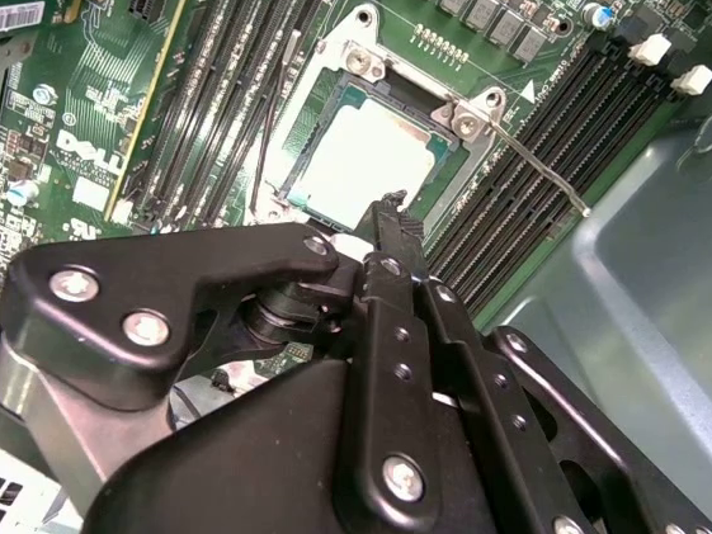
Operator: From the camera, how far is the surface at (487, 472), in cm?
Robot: The depth of the surface at (487, 472) is 8.1 cm.
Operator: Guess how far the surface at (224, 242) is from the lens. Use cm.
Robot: Relative to the camera, the surface at (224, 242) sits at a depth of 9.9 cm.
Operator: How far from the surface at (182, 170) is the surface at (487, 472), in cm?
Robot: The segment joining the surface at (487, 472) and the surface at (182, 170) has a length of 16.5 cm.
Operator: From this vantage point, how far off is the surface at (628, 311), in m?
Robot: The estimated depth of the surface at (628, 311) from the camera is 0.174 m.
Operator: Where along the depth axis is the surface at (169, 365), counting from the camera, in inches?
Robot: Measured from the camera, the surface at (169, 365) is 2.7 in away.
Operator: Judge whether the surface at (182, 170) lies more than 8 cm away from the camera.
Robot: Yes
